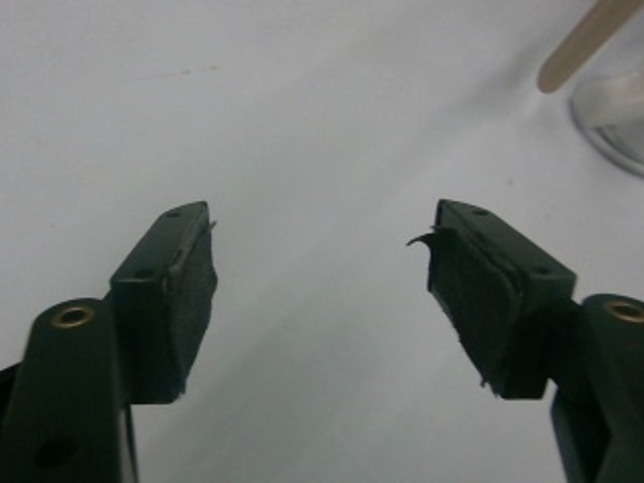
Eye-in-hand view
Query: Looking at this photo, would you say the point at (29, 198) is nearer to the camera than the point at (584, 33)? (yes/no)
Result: yes
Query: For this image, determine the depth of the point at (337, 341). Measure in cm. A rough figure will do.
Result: 17 cm
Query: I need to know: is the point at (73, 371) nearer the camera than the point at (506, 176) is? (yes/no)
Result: yes
